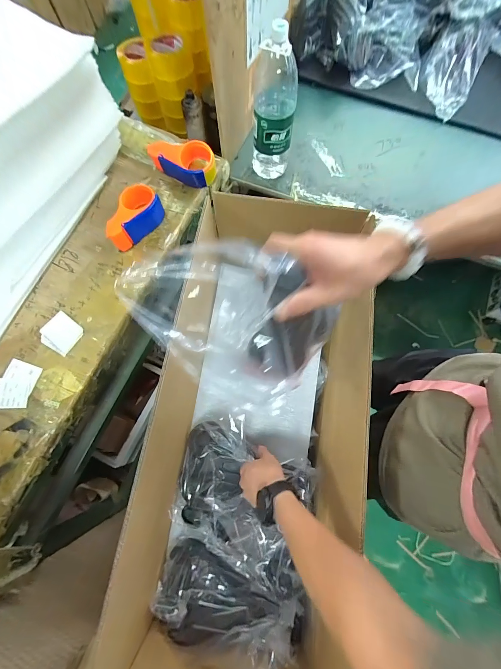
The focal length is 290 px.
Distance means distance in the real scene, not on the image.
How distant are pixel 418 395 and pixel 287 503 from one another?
0.925 feet

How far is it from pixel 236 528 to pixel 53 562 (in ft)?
1.742

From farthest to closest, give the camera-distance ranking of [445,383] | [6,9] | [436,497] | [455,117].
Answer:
1. [455,117]
2. [6,9]
3. [445,383]
4. [436,497]

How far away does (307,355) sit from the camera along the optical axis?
0.488 metres

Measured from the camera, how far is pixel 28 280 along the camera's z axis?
2.233ft

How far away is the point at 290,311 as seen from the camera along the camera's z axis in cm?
27.5

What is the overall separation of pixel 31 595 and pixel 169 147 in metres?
1.046

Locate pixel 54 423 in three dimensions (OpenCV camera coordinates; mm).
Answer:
(-383, 173, 557)

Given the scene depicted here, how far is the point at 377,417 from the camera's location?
0.596m

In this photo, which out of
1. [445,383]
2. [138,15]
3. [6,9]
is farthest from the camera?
[138,15]

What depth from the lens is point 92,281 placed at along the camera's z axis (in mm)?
656

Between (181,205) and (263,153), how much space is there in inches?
10.99

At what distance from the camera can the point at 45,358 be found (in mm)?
596

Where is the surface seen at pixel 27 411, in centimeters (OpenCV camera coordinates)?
(-44.1, 15.3, 56.4)

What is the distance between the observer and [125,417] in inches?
45.73

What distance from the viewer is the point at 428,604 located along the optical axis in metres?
1.116

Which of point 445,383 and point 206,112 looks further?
point 206,112

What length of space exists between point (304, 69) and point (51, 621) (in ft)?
5.554

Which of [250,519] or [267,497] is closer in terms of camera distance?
[267,497]

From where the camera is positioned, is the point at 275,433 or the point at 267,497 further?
the point at 275,433

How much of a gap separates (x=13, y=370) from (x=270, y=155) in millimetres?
805

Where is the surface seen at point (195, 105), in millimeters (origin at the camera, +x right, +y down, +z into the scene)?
(-139, -581, 725)

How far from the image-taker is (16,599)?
581 mm
